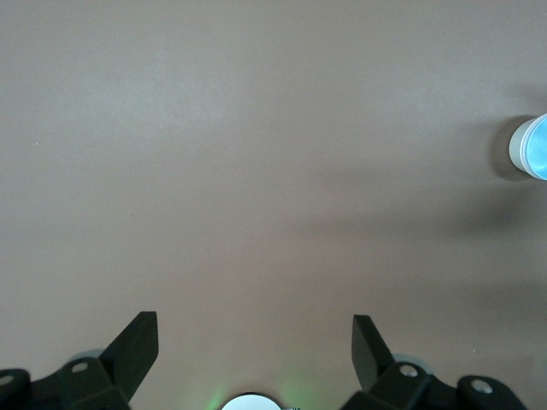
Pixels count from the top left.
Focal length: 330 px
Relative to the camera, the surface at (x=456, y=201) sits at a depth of 62 cm.
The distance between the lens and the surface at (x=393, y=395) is 10 cm.
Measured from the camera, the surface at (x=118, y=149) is 59 cm away.
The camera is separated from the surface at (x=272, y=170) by 61 cm.
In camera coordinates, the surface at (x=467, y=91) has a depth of 59 cm.
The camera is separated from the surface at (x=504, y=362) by 69 cm.
